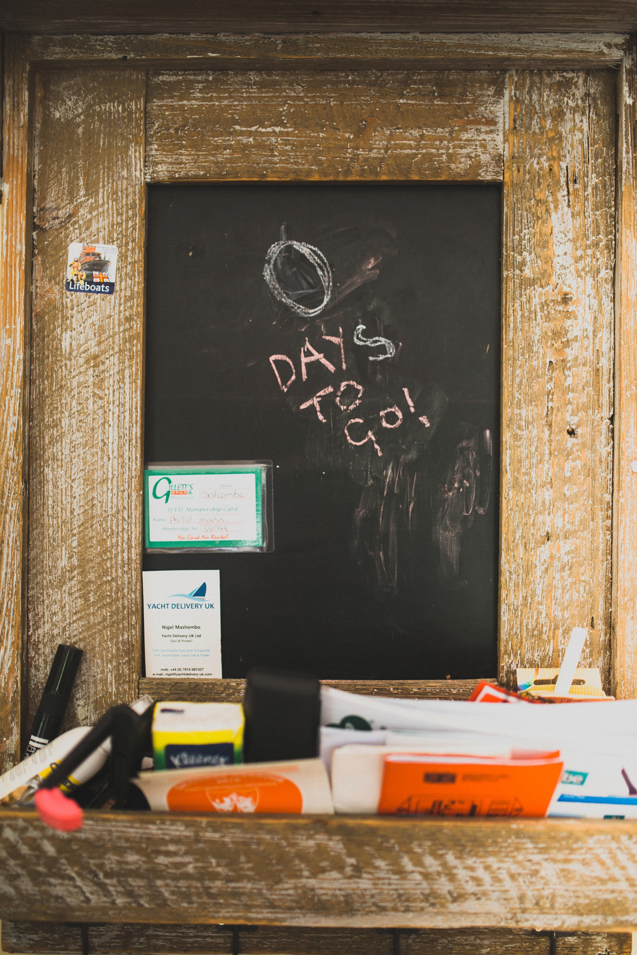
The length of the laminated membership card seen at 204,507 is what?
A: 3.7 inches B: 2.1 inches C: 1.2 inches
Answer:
A
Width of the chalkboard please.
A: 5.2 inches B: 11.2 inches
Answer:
B
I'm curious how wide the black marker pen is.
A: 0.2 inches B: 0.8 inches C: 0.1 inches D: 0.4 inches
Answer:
B
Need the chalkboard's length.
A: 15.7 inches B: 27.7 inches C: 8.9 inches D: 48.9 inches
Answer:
A
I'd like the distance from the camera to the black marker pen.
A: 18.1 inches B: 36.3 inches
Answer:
A
